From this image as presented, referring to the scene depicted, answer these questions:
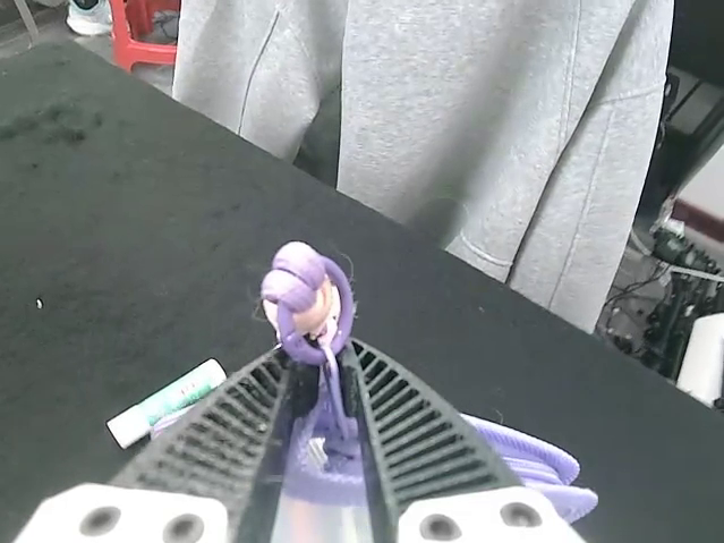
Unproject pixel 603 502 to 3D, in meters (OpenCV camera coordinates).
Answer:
(0.174, 0.166, 0.374)

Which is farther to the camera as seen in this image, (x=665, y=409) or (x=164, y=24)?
(x=164, y=24)

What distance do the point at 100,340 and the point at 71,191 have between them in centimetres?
18.1

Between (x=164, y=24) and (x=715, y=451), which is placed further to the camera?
(x=164, y=24)

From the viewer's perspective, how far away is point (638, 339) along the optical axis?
53.81 inches

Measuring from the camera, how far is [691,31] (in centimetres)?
144.3

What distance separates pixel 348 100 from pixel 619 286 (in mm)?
1218

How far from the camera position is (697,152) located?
1.637 metres

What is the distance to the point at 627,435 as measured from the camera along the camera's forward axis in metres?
0.408

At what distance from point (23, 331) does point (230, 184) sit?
0.757 feet

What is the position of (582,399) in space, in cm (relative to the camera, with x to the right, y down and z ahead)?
(17.9, 10.4, 42.2)

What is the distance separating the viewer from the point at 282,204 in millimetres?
526

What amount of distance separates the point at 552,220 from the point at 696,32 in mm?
1323

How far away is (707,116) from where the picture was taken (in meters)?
1.579

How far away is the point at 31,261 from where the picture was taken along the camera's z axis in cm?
44.9

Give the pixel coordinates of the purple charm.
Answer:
[300,297]

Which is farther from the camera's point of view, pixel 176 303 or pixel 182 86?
pixel 182 86

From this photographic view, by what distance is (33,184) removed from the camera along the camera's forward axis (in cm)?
50.4
